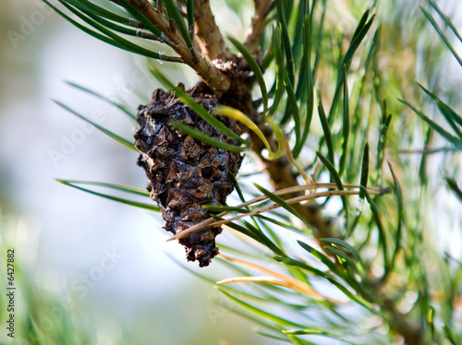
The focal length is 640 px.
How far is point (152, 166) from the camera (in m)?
0.157
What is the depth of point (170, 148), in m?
0.156
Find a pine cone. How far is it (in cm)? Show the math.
Pixel: (186, 168)
Endpoints: (169, 92), (206, 264)
Size in pixels = √((206 − 169)² + (264 − 92)²) = 176 px
Physical size ≈ 4.3 cm
Depth = focal length × physical size ÷ size in pixels = 640 × 4.3 ÷ 176 = 15.6 cm
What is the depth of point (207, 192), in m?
0.154
